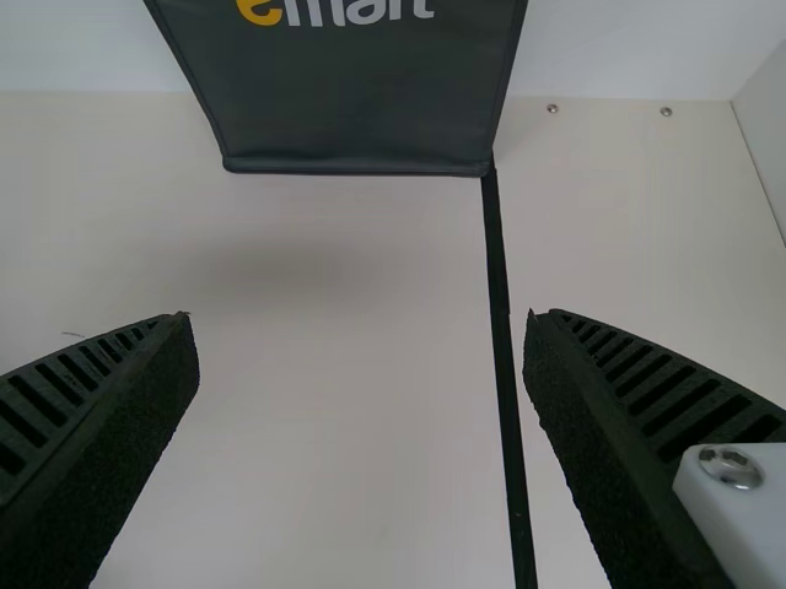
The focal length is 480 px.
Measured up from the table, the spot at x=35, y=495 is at 35.9 centimeters.
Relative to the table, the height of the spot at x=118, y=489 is 34.1 centimeters.
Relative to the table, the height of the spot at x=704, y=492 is 36.4 centimeters.
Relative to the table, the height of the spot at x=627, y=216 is 0.0 centimeters.
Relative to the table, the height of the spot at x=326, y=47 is 15.3 centimeters.
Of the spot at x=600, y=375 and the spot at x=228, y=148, the spot at x=228, y=148 is lower.
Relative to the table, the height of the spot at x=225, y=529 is 0.0 centimeters.
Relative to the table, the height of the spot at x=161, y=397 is 33.1 centimeters.
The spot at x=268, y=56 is 14.4 centimeters above the table.
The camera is 42.8 centimeters above the table.
